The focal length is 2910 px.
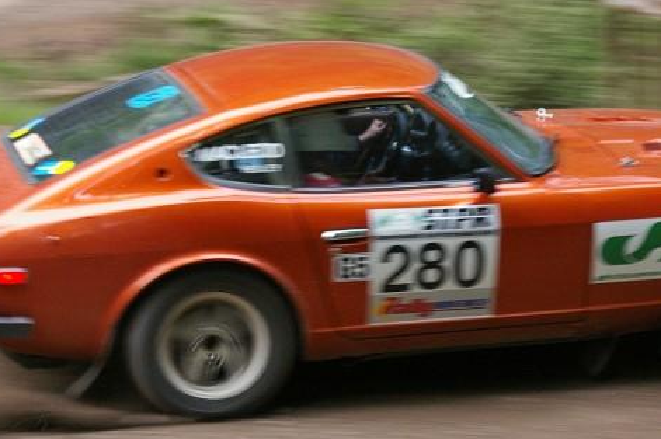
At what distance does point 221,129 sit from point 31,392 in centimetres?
151

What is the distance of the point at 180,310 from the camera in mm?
11928

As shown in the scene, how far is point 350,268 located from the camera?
12.0m

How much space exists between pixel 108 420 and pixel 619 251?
2280 mm

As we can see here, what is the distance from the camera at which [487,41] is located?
22.7m

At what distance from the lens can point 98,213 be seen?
38.0 ft

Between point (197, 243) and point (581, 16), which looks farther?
point (581, 16)

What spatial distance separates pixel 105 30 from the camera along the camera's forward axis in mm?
24210

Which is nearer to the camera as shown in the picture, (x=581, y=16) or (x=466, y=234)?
(x=466, y=234)

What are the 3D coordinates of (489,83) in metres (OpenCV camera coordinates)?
(1.16, -1.00, 21.34)

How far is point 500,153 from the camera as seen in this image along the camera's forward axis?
12350 mm

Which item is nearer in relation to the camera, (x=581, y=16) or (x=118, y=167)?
(x=118, y=167)

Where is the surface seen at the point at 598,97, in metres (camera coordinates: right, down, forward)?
(1.90, -0.87, 20.67)

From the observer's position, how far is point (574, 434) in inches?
466

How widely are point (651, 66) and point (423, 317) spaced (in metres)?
8.60

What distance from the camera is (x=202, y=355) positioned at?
12.1 m

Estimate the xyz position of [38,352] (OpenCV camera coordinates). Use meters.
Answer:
(-1.19, 0.54, 11.85)

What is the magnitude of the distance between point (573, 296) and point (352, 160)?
3.71ft

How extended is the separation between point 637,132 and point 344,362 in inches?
69.9

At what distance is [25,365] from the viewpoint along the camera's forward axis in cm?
1229

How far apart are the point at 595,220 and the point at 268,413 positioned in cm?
162
